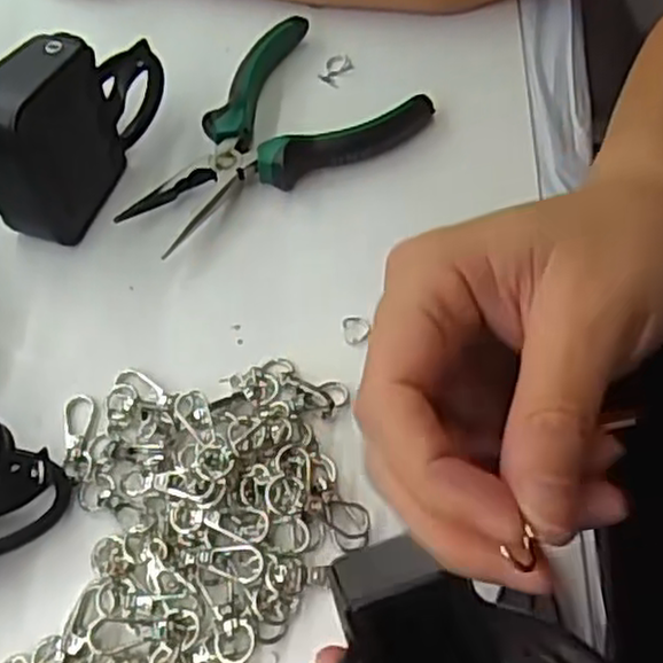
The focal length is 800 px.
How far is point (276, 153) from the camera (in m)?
0.38
